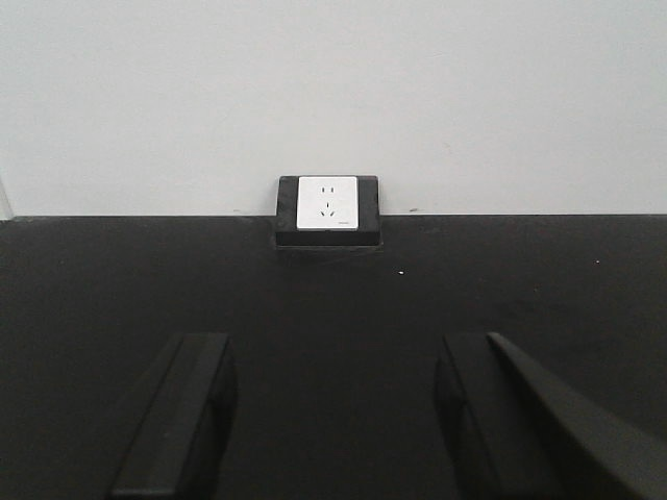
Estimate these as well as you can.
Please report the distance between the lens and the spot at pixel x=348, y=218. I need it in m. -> roughly 0.720m
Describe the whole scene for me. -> A wide, dark surface fills the lower part of the view, with a plain pale wall behind it. A white socket panel in a black housing sits near the back edge, and a few tiny light specks are visible on the dark surface. Two dark, blurry gripper fingers reach in from the bottom.
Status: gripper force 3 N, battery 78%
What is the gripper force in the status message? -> The gripper force is 3 N.
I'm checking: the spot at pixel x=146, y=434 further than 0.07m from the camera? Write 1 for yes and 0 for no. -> 1
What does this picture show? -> It shows a black surface against a white wall, with a white power socket in a black housing at the back and two dark gripper fingers in the foreground.
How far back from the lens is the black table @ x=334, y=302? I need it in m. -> roughly 0.619m
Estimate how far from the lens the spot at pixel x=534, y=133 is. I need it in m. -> roughly 0.730m
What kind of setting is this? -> It looks like a bare black tabletop in front of a plain white wall.
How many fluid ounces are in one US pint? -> There are 16 US fluid ounces in one US pint.
